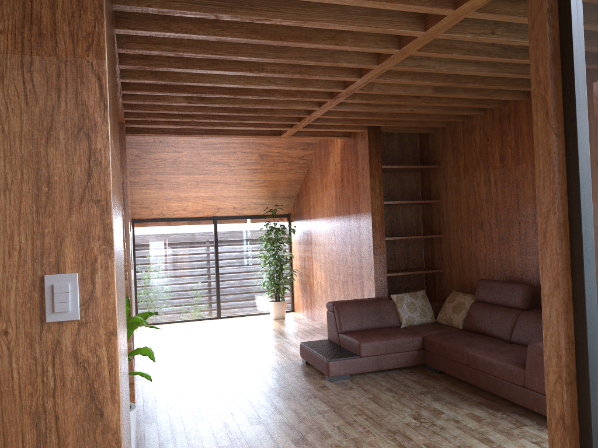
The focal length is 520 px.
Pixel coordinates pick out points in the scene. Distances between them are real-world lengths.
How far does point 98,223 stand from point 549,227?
1605 mm

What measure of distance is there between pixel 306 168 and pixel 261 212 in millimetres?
1185

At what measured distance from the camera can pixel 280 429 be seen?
131 inches

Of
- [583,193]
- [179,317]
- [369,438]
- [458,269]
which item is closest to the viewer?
[583,193]

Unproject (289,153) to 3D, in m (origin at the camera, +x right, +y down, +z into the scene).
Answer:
(-0.24, -0.98, 6.92)

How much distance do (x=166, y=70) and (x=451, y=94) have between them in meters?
2.22

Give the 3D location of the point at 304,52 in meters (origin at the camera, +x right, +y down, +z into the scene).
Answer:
(-0.02, -1.06, 3.14)

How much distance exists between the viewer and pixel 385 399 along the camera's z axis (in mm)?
3809

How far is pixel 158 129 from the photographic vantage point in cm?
515

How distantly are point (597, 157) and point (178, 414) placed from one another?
3.10 metres

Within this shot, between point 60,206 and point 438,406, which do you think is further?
point 438,406

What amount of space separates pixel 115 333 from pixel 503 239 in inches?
158

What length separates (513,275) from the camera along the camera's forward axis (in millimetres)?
4595

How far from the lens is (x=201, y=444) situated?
10.3ft

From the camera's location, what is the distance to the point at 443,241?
5627 mm

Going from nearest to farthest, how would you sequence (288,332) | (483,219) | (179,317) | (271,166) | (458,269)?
(483,219)
(458,269)
(288,332)
(271,166)
(179,317)

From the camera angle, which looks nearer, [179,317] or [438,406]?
[438,406]

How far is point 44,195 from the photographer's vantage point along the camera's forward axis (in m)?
1.38

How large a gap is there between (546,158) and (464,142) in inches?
131

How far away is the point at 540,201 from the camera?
6.64ft

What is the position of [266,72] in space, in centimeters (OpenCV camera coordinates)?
(-27, -100, 335)

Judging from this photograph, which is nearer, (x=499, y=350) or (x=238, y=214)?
(x=499, y=350)

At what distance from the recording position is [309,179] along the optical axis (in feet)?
23.7
